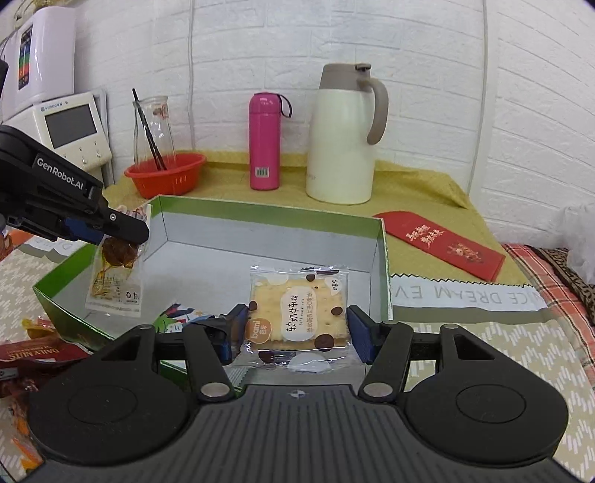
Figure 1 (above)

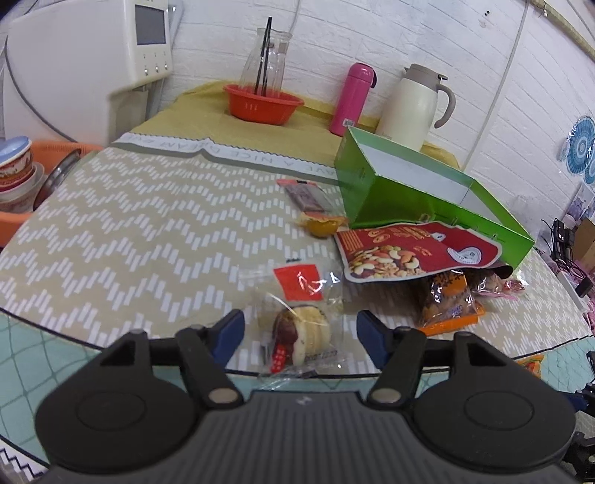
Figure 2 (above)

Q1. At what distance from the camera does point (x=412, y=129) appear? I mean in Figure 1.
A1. 52.9 cm

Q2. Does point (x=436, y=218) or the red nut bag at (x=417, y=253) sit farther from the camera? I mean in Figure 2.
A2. Point (x=436, y=218)

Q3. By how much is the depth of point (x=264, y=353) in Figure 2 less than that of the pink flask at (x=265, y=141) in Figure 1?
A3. 36.2 cm

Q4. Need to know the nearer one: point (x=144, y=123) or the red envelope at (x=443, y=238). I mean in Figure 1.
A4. The red envelope at (x=443, y=238)

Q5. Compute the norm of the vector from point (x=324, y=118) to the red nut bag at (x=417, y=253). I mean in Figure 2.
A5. 59.9 cm

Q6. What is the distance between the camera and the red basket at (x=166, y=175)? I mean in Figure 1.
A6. 47.2 cm

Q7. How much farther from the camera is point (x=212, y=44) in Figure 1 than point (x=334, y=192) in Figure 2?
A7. 12.9 cm

